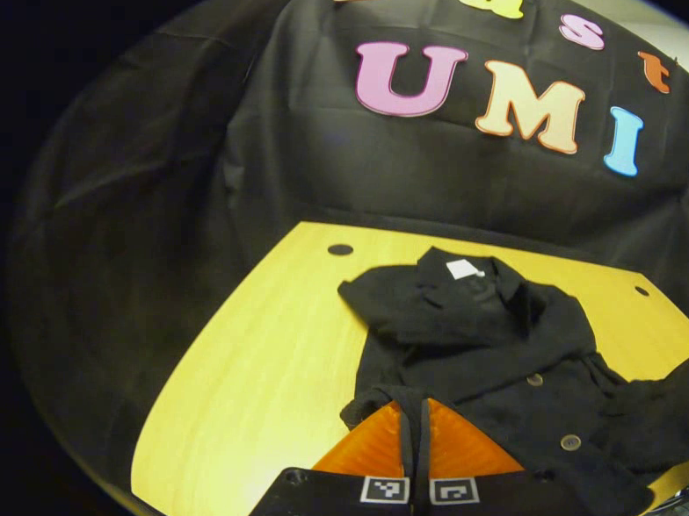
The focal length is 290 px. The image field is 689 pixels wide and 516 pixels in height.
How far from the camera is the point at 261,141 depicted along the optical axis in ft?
2.473

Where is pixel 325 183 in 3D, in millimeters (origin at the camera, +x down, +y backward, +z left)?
(-245, -793, 64)

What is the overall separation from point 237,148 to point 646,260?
1.374 meters

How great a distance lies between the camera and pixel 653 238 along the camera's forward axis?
0.480m

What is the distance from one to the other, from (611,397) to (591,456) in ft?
0.354

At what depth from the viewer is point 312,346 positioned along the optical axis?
1.012ft

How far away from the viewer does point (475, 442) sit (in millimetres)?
79

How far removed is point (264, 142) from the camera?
2.489ft

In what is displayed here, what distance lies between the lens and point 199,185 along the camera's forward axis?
2.048ft

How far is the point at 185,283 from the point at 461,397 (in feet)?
2.256

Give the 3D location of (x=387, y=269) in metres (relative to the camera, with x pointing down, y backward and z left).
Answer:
(0.022, -0.461, -0.071)

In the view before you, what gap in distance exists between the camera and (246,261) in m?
0.909

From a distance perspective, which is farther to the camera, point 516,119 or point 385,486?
point 516,119

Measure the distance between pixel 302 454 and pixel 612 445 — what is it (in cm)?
29.9

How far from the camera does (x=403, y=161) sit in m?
0.708

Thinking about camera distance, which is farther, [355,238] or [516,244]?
[516,244]
